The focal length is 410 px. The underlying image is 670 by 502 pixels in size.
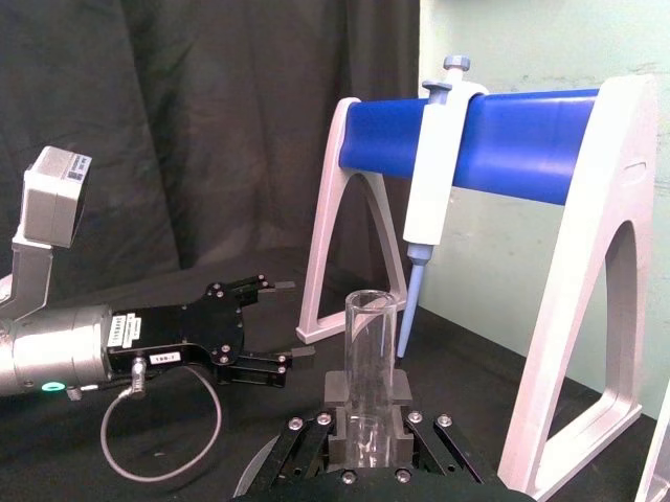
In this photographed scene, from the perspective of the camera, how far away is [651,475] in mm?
257

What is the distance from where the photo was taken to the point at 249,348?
493mm

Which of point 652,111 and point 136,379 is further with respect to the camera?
point 136,379

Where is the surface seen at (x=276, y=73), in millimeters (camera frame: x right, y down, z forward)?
(-101, -314, 724)

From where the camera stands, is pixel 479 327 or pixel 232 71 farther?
pixel 479 327

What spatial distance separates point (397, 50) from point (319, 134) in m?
0.207

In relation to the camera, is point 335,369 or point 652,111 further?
point 335,369

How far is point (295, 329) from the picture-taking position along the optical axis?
52.7 centimetres

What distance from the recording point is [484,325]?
34.64 inches

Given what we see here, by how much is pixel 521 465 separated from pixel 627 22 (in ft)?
1.883

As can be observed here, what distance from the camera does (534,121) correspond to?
0.264m

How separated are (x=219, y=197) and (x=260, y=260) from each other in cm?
13.8

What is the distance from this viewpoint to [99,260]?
2.199ft

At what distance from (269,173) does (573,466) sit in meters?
0.642

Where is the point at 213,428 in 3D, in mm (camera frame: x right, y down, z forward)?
(-111, 161, 374)

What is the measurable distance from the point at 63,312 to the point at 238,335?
12.6 cm

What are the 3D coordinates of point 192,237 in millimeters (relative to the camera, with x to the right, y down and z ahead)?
(-259, -25, 748)

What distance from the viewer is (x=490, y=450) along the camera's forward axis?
0.344m

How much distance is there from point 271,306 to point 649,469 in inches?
17.48

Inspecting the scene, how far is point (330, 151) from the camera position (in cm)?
45.5

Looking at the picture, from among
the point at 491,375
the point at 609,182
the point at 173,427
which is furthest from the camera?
the point at 491,375

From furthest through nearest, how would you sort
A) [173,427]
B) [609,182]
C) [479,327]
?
[479,327]
[173,427]
[609,182]

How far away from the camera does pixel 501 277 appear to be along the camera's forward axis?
809 millimetres
